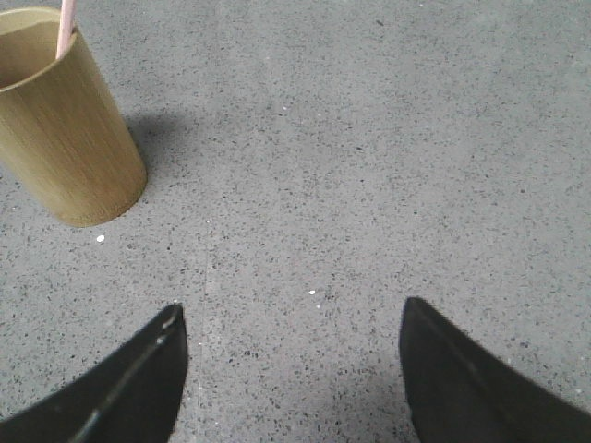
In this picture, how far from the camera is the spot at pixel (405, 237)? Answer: 32 centimeters from the camera.
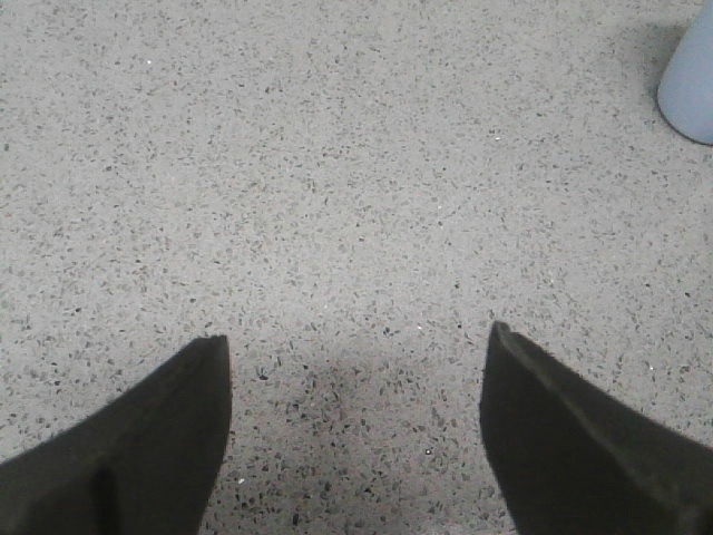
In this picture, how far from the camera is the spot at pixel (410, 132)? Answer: 29 centimeters from the camera.
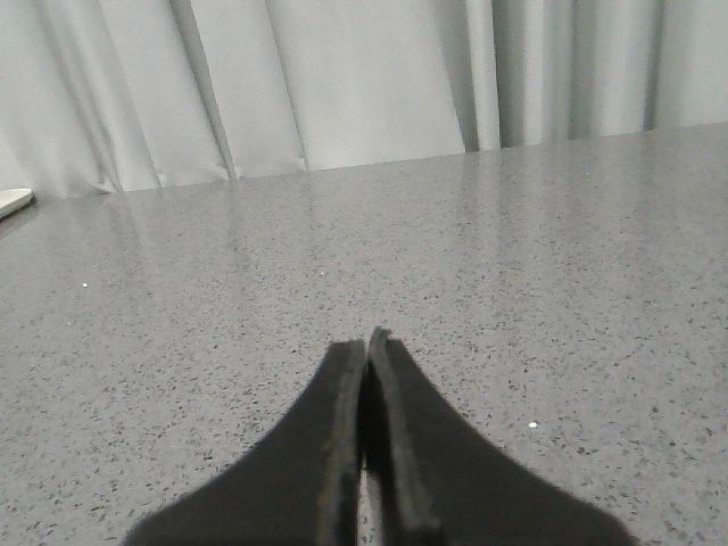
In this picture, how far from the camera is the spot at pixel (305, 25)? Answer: 63 centimeters from the camera.
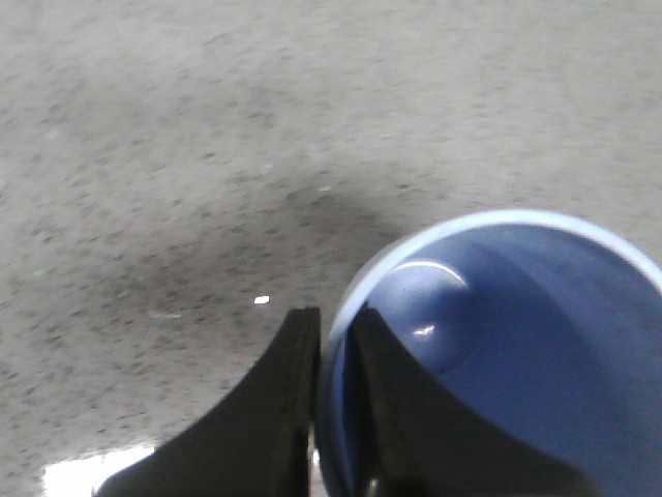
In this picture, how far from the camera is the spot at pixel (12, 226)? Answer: 20 centimeters from the camera.
